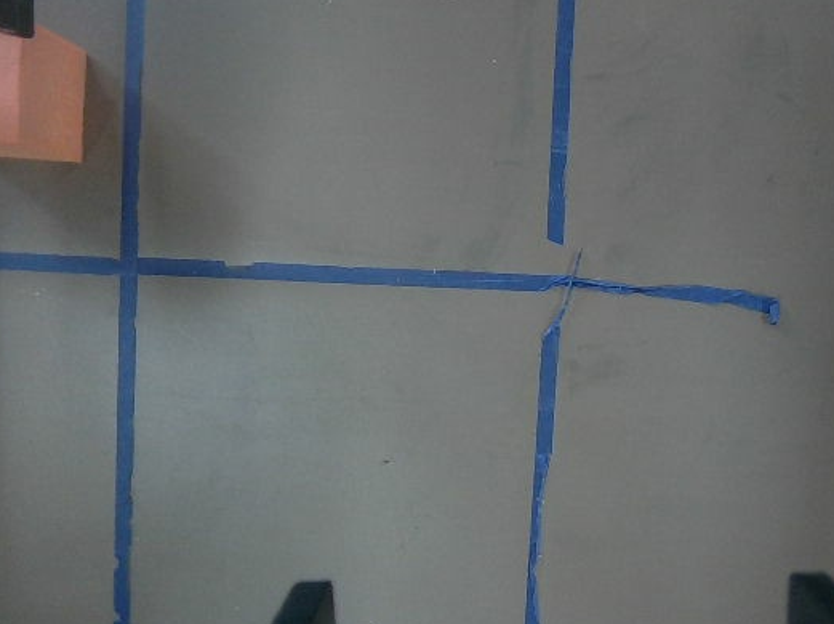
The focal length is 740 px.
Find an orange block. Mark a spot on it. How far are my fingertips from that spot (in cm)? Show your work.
Where the fingertips would meet: at (557, 597), depth: about 16.0 cm
Orange block: at (34, 76), depth: about 37.3 cm
Ahead = object depth - fingertip depth = 37.3 - 16.0 = 21.3 cm
Right of the fingertips: about -25.0 cm
Down from the fingertips: about -18.4 cm
Distance = sqrt(ahead^2 + right^2 + down^2) = sqrt(21.3^2 + (-25.0)^2 + (-18.4)^2) = 37.6 cm
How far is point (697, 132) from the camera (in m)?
0.434
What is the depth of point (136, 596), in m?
0.444
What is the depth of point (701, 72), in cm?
43.1
